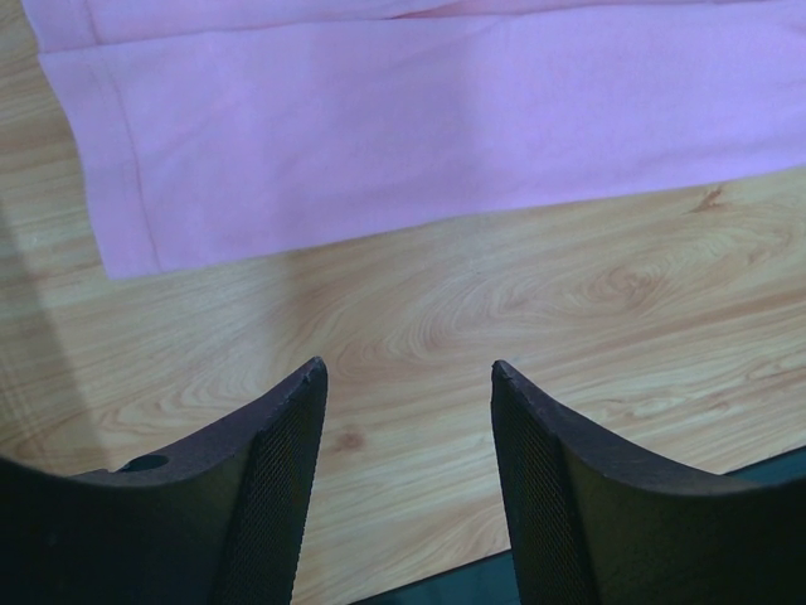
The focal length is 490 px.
[INFO] remaining stroke from the fingertips to the pink cloth at <244, 129>: 13.8 cm
[INFO] the pink cloth at <244, 129> left-right relation to gripper: left
